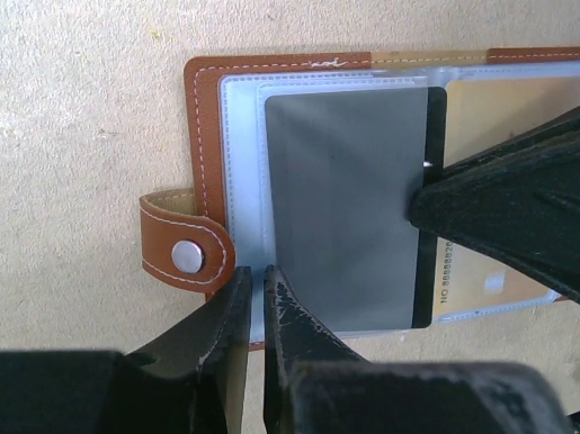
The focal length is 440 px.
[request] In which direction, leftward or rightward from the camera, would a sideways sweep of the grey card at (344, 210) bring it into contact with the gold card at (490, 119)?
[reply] rightward
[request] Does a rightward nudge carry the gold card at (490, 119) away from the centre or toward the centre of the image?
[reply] away from the centre
